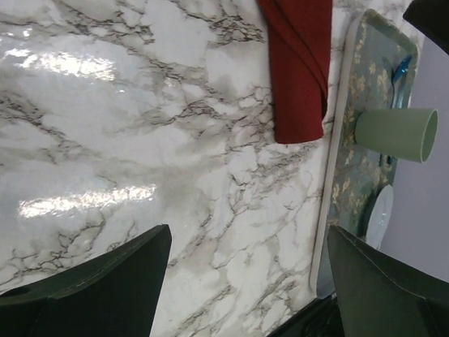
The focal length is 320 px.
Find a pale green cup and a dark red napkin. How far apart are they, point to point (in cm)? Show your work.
Pale green cup: pixel (402, 134), depth ≈ 44.8 cm
Dark red napkin: pixel (297, 16), depth ≈ 28.8 cm
Offset across the image ≈ 18.5 cm
Depth offset = 44.8 − 28.8 = 16.0 cm
Distance = √(offset across the image² + depth offset²) = √(18.5² + 16.0²) = 24.5 cm
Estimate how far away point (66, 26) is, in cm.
17.8
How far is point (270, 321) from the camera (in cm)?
45.6
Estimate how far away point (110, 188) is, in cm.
22.2
